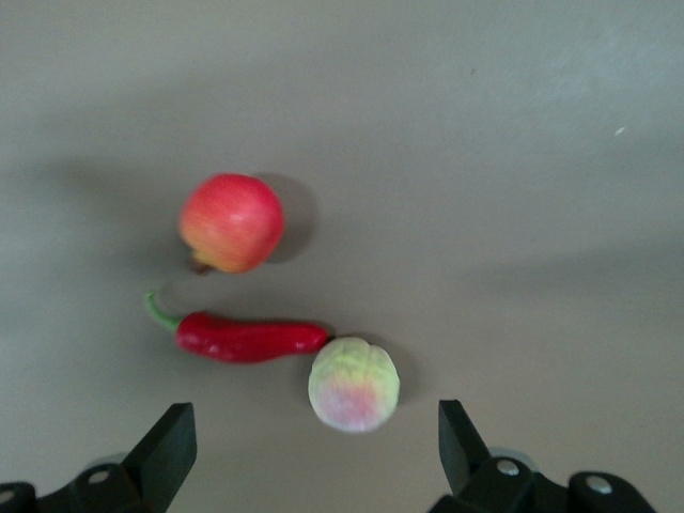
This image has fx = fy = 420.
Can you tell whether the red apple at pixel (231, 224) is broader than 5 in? no
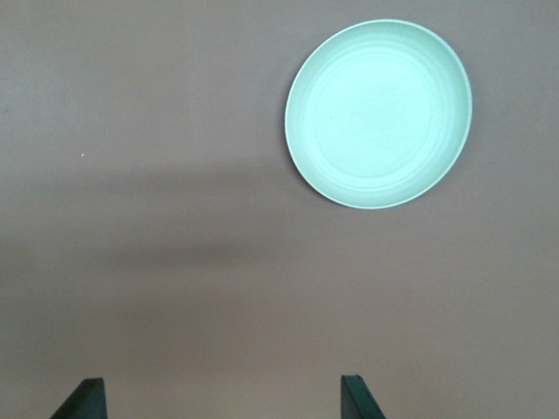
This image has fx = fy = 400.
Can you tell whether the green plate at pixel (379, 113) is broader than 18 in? no
